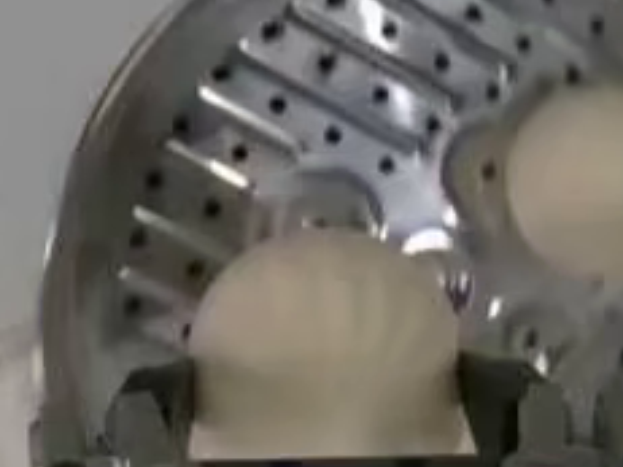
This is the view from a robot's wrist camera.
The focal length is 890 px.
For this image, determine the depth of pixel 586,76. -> 367 mm
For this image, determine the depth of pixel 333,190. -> 348 mm
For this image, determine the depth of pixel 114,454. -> 166 mm
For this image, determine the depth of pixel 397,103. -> 351 mm
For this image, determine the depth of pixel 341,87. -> 344 mm
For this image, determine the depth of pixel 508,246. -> 368 mm
